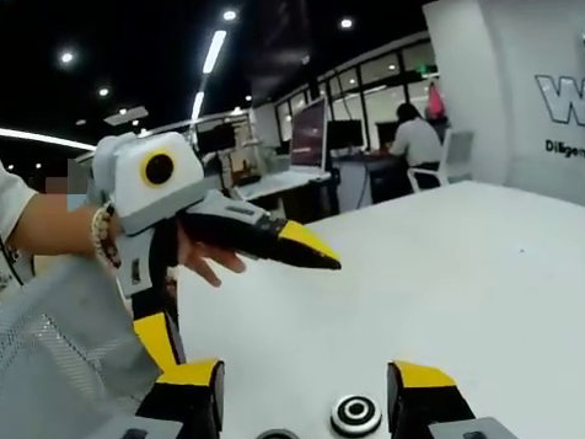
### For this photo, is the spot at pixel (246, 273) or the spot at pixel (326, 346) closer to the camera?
spot at pixel (326, 346)

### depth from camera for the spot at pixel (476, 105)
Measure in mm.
1723

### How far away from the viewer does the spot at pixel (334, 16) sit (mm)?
2530

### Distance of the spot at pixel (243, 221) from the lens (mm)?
191

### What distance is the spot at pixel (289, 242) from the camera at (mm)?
180

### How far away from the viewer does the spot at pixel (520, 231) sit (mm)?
427

